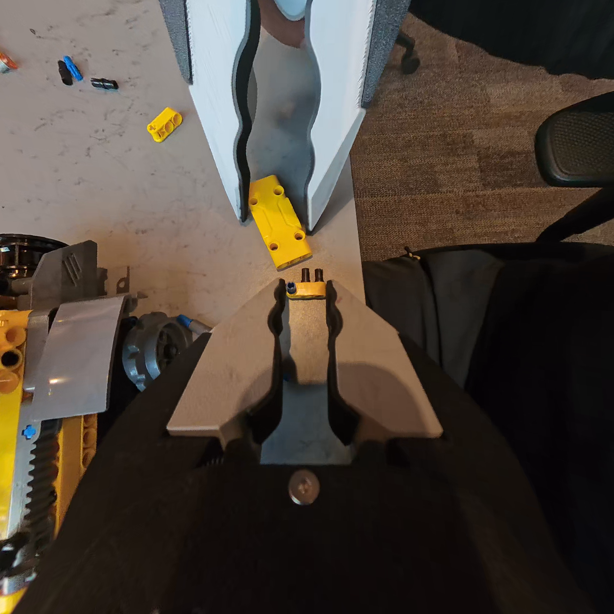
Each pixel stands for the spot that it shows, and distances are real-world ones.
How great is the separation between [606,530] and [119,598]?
0.745ft

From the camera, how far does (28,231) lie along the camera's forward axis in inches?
6.36

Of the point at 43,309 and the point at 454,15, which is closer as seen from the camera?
the point at 43,309

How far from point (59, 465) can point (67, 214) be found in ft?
0.49

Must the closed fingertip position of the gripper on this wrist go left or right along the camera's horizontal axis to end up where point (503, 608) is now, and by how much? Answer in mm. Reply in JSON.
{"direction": "right", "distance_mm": 29}

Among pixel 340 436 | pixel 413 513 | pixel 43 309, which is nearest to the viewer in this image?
pixel 413 513

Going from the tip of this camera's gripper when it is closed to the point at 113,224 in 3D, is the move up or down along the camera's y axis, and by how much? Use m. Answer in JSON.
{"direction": "up", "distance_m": 0.037}

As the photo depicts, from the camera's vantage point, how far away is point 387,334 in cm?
9.4

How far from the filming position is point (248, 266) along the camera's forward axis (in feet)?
0.52

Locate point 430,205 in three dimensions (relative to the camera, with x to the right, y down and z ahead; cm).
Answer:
(43.4, -35.8, 90.6)

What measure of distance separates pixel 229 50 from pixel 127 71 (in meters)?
0.14

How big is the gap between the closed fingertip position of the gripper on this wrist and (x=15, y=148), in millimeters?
216

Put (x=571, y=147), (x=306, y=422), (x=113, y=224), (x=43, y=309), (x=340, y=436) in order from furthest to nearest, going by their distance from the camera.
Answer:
(x=571, y=147)
(x=113, y=224)
(x=306, y=422)
(x=43, y=309)
(x=340, y=436)

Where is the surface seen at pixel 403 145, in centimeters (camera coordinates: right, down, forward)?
(35.4, -59.5, 94.7)

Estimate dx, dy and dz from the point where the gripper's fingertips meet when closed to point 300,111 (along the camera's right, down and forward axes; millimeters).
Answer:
(-4, -120, 26)

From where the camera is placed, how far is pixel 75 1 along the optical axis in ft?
0.64

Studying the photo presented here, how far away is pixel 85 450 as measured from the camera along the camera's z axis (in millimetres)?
105

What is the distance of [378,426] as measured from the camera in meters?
0.06

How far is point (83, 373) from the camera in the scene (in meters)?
0.09

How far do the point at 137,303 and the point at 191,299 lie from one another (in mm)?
48

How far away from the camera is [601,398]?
0.488 feet

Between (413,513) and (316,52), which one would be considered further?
(316,52)

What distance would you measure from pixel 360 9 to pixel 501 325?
9.63 inches

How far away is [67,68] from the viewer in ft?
0.59

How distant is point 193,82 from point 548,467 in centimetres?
29.4

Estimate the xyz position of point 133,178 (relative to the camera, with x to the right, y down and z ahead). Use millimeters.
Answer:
(-114, -84, 169)
